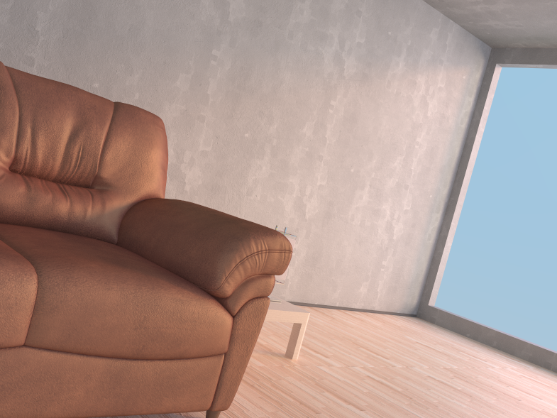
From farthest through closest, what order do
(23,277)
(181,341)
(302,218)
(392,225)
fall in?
(392,225), (302,218), (181,341), (23,277)

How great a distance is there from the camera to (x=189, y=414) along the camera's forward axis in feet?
6.69

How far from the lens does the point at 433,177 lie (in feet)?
17.8

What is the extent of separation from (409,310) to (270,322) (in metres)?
2.17

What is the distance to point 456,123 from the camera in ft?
18.0

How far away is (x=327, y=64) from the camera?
4.37 meters

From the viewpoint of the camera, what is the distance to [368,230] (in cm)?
500

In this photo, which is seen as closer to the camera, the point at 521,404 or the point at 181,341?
the point at 181,341

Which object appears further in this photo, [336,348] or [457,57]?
[457,57]

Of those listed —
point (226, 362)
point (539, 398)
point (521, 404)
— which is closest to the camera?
point (226, 362)

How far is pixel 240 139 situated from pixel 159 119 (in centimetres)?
143

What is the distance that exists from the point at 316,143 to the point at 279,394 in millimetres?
2320

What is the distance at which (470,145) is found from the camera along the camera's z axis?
557 centimetres

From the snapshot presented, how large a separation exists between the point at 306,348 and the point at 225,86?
1642mm

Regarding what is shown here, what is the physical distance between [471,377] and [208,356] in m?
2.32

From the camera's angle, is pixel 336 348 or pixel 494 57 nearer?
pixel 336 348

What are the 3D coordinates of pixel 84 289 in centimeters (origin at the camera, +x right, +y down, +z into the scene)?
(-50, 21, 161)

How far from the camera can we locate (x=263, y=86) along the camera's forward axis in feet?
13.3

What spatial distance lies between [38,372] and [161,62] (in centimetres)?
234

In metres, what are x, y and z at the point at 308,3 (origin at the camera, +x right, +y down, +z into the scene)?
(0.19, -1.35, 4.15)

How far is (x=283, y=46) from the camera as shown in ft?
13.4

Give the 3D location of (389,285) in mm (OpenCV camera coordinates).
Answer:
(935, 648, 5314)

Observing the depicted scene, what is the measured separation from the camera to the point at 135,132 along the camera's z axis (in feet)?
8.01
